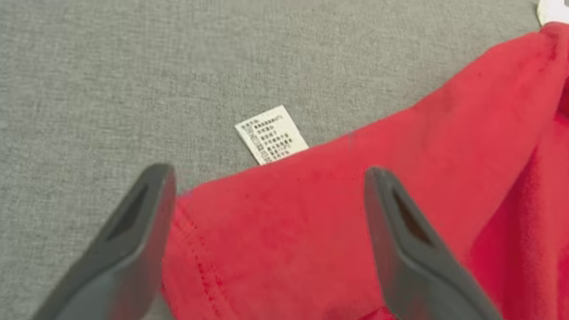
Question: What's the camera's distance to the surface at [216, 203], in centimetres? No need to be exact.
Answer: roughly 17 cm

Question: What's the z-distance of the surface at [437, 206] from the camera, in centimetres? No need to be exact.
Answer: roughly 19 cm

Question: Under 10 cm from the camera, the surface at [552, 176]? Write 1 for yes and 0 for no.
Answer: 0

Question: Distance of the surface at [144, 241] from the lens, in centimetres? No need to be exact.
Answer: roughly 8 cm

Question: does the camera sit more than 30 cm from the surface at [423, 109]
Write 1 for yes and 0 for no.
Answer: 0

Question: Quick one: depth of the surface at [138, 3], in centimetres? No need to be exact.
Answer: roughly 23 cm

